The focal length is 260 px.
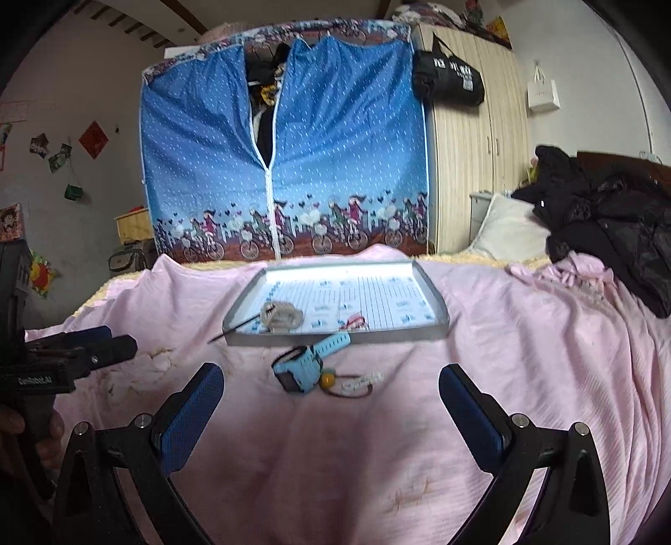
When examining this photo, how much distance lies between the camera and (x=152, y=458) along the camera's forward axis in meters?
0.045

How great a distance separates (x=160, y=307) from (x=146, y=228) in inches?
51.55

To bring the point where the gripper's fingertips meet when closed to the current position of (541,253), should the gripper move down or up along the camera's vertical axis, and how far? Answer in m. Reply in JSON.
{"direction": "up", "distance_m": 0.159}

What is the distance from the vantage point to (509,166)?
1089 millimetres

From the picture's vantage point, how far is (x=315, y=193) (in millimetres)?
1126

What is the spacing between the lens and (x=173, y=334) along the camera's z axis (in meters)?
0.386

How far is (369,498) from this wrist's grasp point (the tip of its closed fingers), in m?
0.126

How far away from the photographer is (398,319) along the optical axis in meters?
0.411

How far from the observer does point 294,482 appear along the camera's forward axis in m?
0.167

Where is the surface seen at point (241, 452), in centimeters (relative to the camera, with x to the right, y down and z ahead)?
(-8.1, 14.4, 19.0)

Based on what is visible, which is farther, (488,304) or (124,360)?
(488,304)

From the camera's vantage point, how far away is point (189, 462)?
0.167 m

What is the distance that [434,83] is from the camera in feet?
2.685

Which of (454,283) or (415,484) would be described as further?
(454,283)

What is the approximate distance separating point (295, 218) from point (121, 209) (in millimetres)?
1661

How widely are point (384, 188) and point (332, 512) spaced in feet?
3.959

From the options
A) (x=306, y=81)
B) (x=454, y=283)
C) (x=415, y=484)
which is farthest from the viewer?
(x=306, y=81)

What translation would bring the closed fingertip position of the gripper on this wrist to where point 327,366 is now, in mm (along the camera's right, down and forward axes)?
(-6, 58, 192)

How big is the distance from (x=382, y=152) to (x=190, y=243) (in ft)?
3.559

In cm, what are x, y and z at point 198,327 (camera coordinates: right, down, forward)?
(-23.1, 6.2, 40.6)

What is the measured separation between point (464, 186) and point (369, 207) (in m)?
0.556

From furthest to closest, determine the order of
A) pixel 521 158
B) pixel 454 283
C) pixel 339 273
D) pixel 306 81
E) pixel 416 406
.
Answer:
pixel 521 158, pixel 306 81, pixel 339 273, pixel 454 283, pixel 416 406

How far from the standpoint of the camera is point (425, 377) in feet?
0.915

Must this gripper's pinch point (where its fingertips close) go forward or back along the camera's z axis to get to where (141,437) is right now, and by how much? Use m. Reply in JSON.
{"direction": "back", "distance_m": 0.078}

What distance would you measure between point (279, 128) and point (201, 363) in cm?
113.9

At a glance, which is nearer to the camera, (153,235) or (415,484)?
(415,484)

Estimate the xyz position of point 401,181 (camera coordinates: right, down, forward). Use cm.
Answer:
(33.8, -53.1, 112.3)
